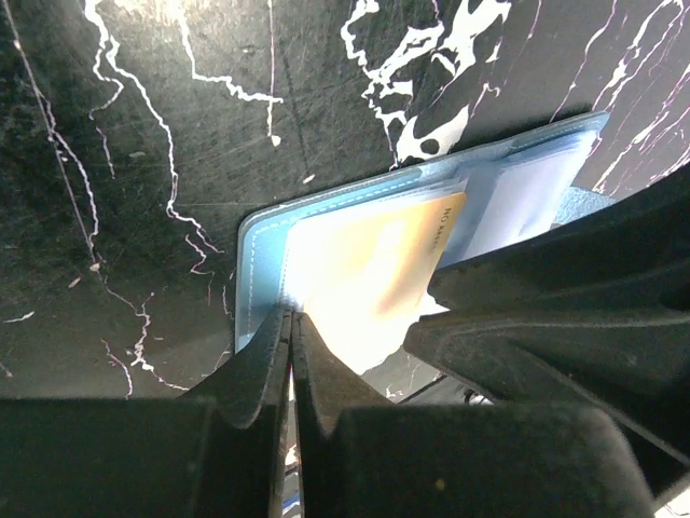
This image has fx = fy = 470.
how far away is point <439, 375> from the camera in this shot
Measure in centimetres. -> About 35.5cm.
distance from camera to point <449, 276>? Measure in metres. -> About 0.180m.
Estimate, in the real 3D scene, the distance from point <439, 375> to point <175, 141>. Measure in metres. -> About 0.307m.
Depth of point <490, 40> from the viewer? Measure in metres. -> About 0.124m.
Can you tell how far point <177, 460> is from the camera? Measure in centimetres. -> About 3.0cm.
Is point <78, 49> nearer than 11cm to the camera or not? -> Yes.
